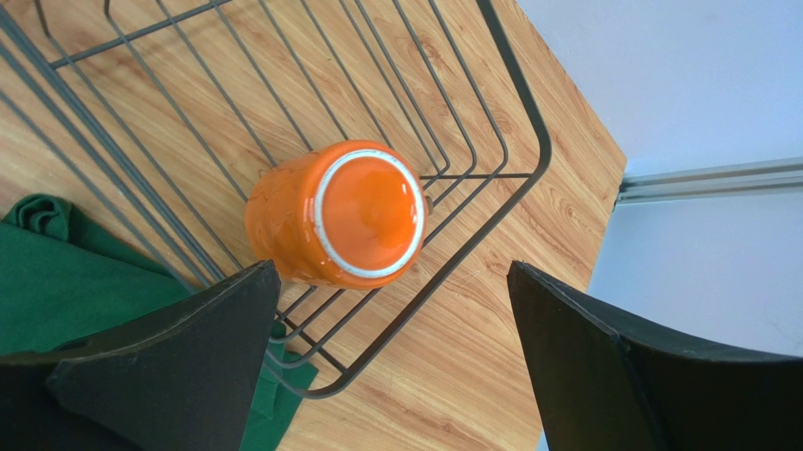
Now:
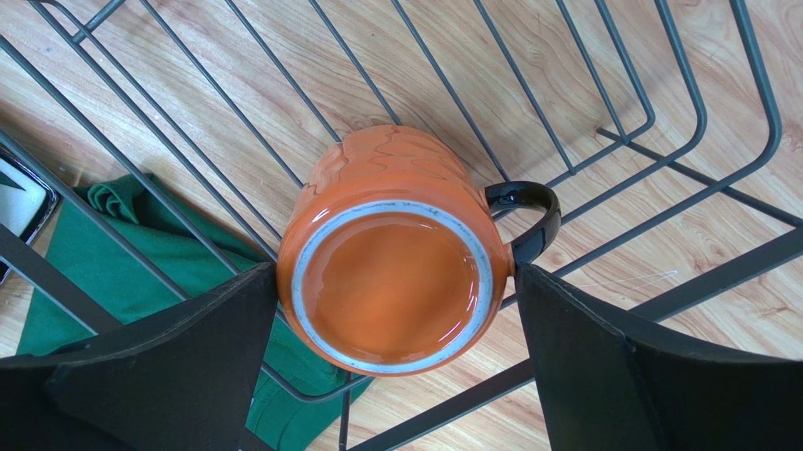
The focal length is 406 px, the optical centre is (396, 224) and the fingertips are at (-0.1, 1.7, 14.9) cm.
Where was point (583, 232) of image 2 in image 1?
[435, 252]
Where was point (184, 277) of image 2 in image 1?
[113, 301]
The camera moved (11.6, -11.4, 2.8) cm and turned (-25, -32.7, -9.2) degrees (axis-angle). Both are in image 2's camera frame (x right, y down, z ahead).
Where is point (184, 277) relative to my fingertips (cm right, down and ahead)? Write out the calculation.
In image 1: (113, 301)
Lens distortion: small
With the camera's turn undone = (113, 301) rotated by (25, 32.7, 9.2) degrees = (385, 97)
Disparity in x = 385 - 184 = 201 px
Pixels from centre = 385 - 396 = -11 px
Depth = (focal length * move right - pixels from centre * move ahead) / disparity = (406 * 11.6 - (-11) * 2.8) / 201 = (4709.6 - (-30.8)) / 201 = 4740.4 / 201 = 23.6 cm
Right of the camera = (x - centre x) * depth / focal length = (184 - 396) * 23.6 / 406 = -12.3 cm
Down from the camera = (y - centre y) * depth / focal length = (277 - 224) * 23.6 / 406 = 3.1 cm
From the fingertips = (right, down, depth) - fingertips = (-12.3, 3.1, 23.6) - (-0.1, 1.7, 14.9) = (-12.2, 1.4, 8.7) cm
Between the fingers? no
